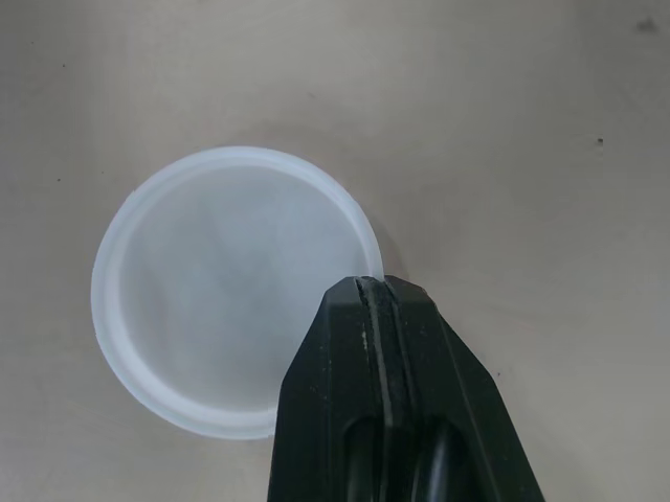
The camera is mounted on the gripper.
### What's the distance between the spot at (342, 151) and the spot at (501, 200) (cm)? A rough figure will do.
Approximately 4 cm.

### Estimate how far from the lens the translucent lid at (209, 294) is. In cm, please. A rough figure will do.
Approximately 11 cm.

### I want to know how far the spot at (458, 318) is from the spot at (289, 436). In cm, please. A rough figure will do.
Approximately 6 cm.

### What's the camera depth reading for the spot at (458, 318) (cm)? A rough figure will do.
Approximately 10 cm.

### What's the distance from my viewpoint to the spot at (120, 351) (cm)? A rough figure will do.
Approximately 10 cm.

